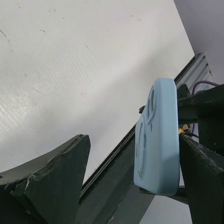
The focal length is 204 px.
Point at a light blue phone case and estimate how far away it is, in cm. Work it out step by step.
Pixel: (158, 140)
Edges: (156, 80), (156, 194)
Span in the image = 194 − 80 = 114 px
True span ≈ 6.8 cm
Depth = focal length × true span / span in the image = 204 × 6.8 / 114 = 12.2 cm
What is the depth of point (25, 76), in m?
0.26
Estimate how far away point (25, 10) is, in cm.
26.8
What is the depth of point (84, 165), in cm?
13.7
